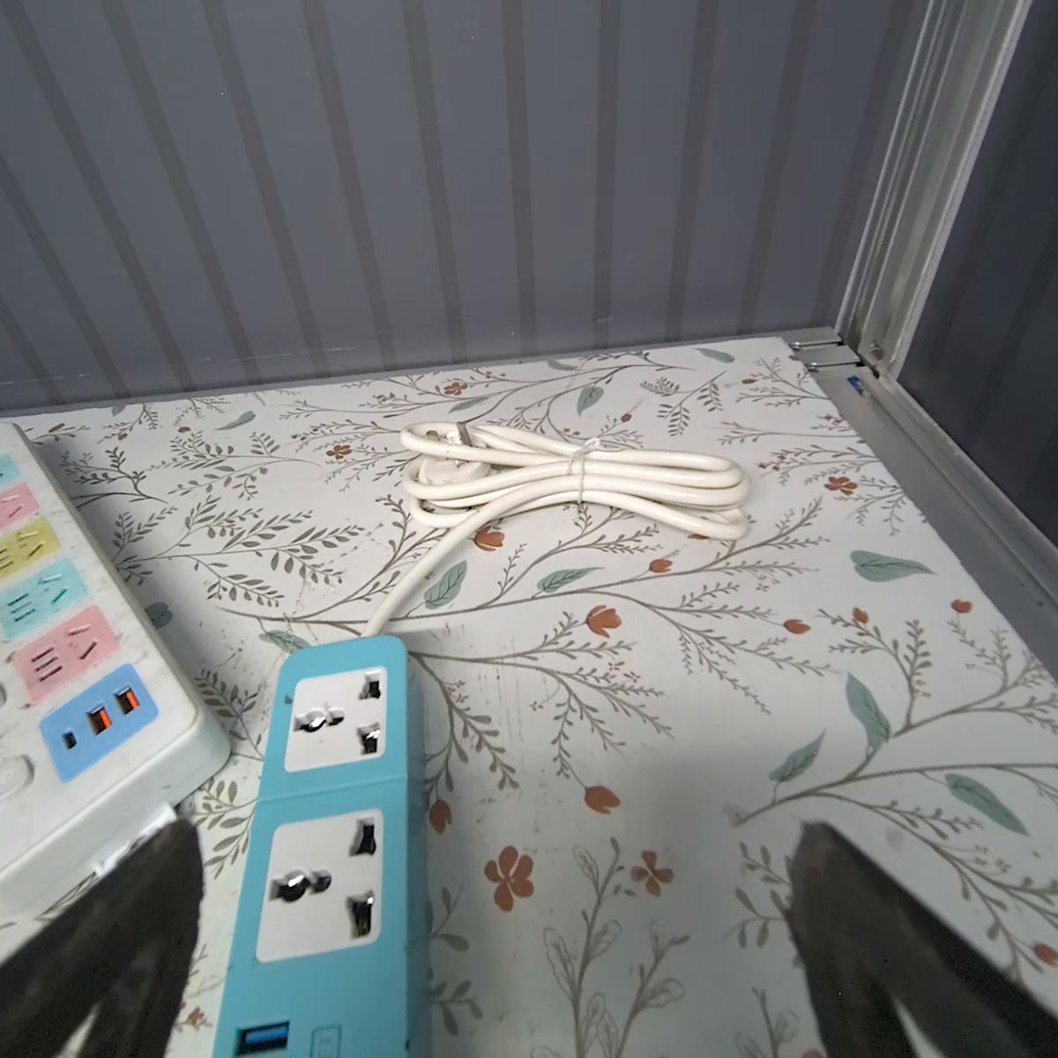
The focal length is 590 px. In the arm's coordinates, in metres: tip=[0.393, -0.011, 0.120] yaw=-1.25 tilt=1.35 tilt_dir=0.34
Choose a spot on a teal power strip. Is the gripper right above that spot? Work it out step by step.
Teal power strip: at (337, 826)
Going straight down, the gripper lands at: (520, 1037)
Error right in the picture ≈ -0.054 m
Error up in the picture ≈ 0.043 m
Picture right, in the arm's axes = (cos(yaw), sin(yaw)) = (cos(-1.25), sin(-1.25)) = (0.315, -0.949)
Picture up, in the arm's axes = (-sin(yaw), cos(yaw)) = (0.949, 0.315)
Move = error right × picture right + error up × picture up = -0.054 × (0.315, -0.949) + 0.043 × (0.949, 0.315) = (0.024, 0.065) m
Target = tip + move = (0.393, -0.011) + (0.024, 0.065) = (0.417, 0.054) m
Length of the move = √(0.024² + 0.065²) = 0.069 m
Lined up (within 0.02 m)? 0.069 ≥ 0.02, so no
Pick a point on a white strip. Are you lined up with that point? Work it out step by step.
White strip: at (41, 659)
Going straight down, the gripper lands at: (520, 1037)
Error right in the picture ≈ -0.188 m
Error up in the picture ≈ 0.111 m
Picture right, in the arm's axes = (cos(yaw), sin(yaw)) = (cos(-1.25), sin(-1.25)) = (0.315, -0.949)
Picture up, in the arm's axes = (-sin(yaw), cos(yaw)) = (0.949, 0.315)
Move = error right × picture right + error up × picture up = -0.188 × (0.315, -0.949) + 0.111 × (0.949, 0.315) = (0.046, 0.213) m
Target = tip + move = (0.393, -0.011) + (0.046, 0.213) = (0.439, 0.202) m
Length of the move = √(0.046² + 0.213²) = 0.218 m
Lined up (within 0.02 m)? 0.218 ≥ 0.02, so no
